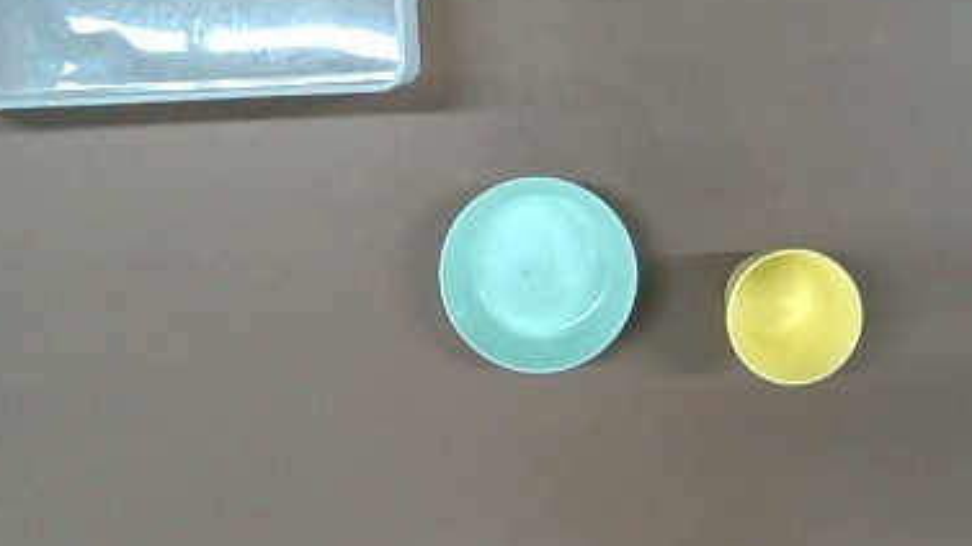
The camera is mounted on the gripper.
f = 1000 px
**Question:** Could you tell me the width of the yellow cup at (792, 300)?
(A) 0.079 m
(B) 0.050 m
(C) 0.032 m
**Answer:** (A)

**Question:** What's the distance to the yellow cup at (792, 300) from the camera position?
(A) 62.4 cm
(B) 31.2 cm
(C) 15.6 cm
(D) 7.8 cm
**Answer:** (A)

